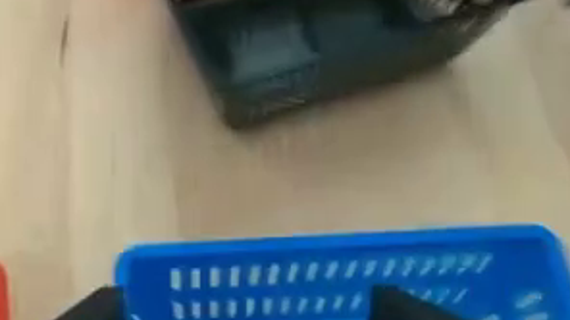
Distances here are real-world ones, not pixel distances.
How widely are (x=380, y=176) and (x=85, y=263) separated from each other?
0.460 ft

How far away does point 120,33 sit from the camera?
0.329 meters

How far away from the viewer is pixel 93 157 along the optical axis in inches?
11.37

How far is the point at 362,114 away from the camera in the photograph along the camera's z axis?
317 millimetres

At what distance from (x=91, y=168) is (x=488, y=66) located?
206 mm

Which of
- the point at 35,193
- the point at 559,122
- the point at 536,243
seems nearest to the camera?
the point at 536,243

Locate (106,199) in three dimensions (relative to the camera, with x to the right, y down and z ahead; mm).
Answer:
(-82, 18, 278)

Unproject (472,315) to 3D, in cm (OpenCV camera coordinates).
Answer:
(7.5, 6.3, 25.9)

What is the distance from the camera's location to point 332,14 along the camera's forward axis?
336 mm

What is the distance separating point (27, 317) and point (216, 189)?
0.328 feet

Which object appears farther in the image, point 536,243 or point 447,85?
point 447,85

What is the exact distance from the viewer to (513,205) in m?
0.297

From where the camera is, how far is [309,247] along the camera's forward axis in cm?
21.2

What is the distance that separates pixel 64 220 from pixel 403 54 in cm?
16.7

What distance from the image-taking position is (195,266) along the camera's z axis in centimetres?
21.3

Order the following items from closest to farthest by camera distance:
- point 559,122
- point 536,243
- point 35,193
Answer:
point 536,243
point 35,193
point 559,122

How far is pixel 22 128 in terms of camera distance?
293mm

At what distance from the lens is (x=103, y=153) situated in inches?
11.44

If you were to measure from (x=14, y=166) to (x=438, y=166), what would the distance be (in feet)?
0.654

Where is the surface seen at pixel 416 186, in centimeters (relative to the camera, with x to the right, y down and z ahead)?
(5.9, 1.3, 29.8)

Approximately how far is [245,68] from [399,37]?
0.076m

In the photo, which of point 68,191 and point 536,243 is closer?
point 536,243

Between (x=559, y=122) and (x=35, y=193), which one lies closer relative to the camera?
(x=35, y=193)
